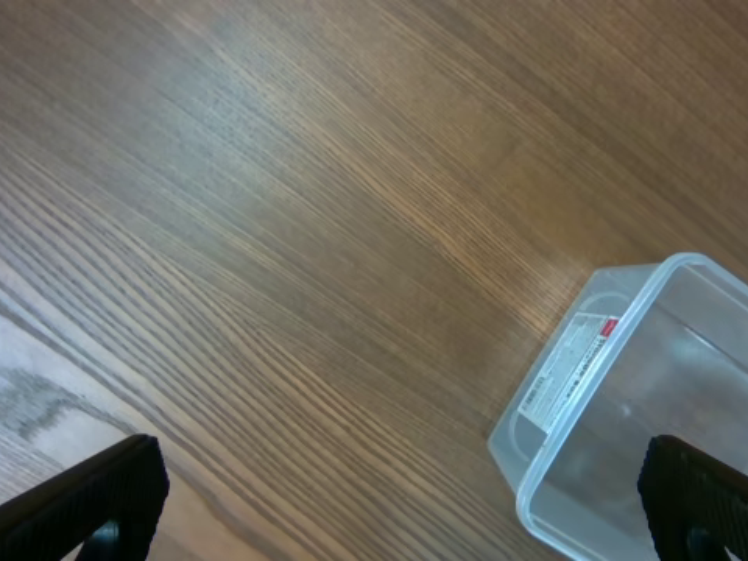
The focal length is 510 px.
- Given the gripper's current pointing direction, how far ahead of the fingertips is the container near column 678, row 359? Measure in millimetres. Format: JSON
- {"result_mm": 256}
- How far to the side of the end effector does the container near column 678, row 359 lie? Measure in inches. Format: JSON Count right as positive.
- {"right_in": 8.3}
